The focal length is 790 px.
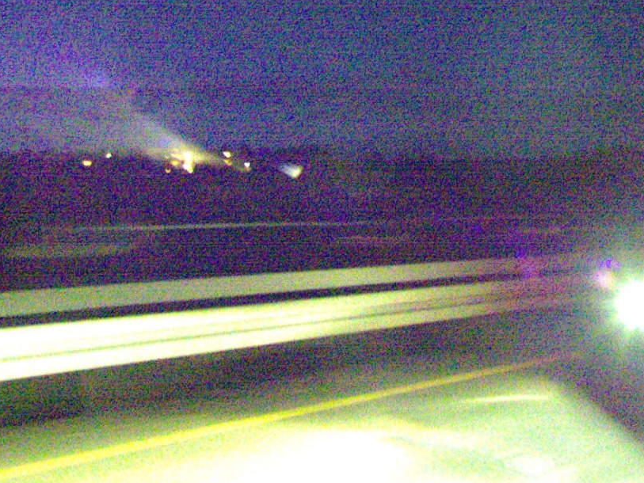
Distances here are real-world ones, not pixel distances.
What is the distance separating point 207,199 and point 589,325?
2923 centimetres

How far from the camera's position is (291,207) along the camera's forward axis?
18.6 meters

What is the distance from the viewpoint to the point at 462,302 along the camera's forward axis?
7488 millimetres

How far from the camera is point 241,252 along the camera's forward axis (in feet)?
62.8

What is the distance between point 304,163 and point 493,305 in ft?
46.5

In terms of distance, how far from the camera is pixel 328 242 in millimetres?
18741

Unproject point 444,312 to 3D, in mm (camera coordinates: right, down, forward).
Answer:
(1146, 632, 7282)

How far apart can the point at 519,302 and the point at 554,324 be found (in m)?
3.50

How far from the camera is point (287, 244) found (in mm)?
18299

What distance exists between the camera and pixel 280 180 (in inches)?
704

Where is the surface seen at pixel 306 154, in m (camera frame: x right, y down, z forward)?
(-0.36, -2.00, 18.71)

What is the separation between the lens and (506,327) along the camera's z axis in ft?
34.2

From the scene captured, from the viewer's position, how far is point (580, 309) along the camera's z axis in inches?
393

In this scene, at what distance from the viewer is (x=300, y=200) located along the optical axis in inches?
736

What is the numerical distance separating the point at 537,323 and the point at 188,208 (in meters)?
27.6

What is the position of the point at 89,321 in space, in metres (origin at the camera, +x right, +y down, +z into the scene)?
(-2.07, 0.68, 7.29)
